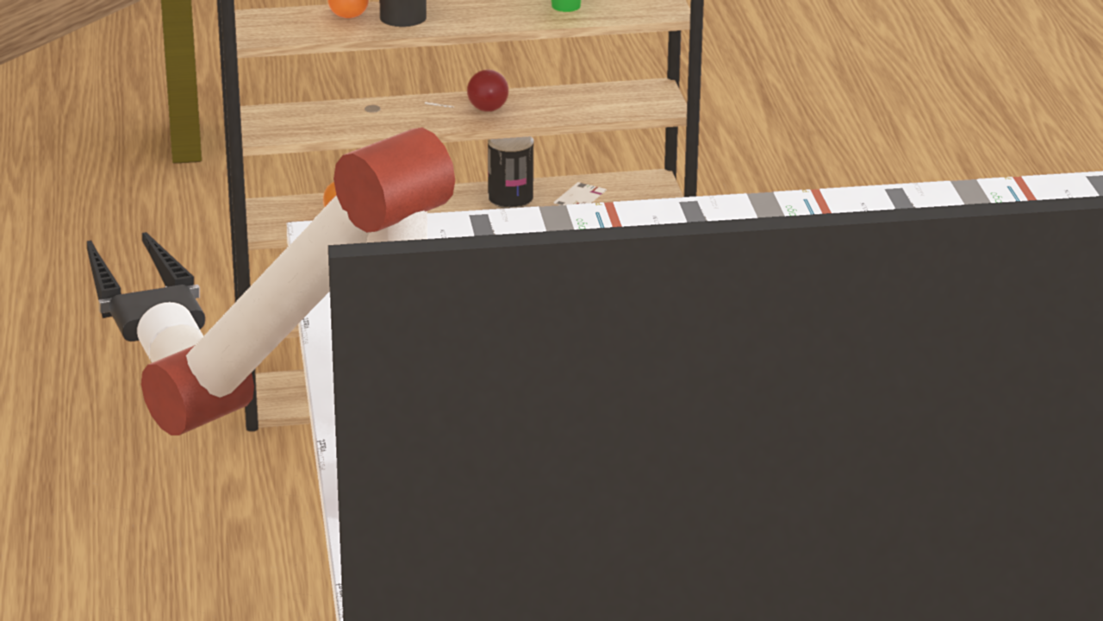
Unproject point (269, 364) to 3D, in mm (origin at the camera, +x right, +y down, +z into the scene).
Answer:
(-482, 92, 4528)

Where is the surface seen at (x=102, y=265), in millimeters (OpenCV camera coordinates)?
(-467, -47, 2754)

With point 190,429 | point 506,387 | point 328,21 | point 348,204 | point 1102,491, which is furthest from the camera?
point 328,21

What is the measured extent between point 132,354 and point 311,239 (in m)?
2.187

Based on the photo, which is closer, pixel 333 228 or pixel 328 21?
pixel 333 228

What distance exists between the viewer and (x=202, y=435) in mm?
4331

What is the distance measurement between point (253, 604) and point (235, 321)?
4.893ft

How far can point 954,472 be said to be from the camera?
6.843ft

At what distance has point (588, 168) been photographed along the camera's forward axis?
5.187 meters

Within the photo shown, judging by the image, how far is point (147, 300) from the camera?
8.826 feet

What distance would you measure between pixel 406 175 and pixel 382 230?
6.3cm

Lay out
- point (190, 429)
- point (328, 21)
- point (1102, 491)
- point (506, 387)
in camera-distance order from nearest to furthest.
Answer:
point (506, 387) → point (1102, 491) → point (190, 429) → point (328, 21)

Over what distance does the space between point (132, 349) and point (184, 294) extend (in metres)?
1.898

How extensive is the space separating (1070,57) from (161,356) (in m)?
3.460

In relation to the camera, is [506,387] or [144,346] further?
[144,346]

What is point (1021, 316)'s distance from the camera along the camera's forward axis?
2024 mm

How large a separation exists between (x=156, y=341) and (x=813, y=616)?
2.625ft

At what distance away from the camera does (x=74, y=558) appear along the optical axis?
402.4cm

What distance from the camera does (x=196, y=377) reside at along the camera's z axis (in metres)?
2.544

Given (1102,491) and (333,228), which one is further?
(333,228)

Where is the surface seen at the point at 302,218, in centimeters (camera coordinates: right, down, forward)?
(-40.0, -14.7, 425.1)

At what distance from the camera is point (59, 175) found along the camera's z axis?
5.147 meters

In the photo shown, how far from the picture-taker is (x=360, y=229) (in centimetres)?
240.0
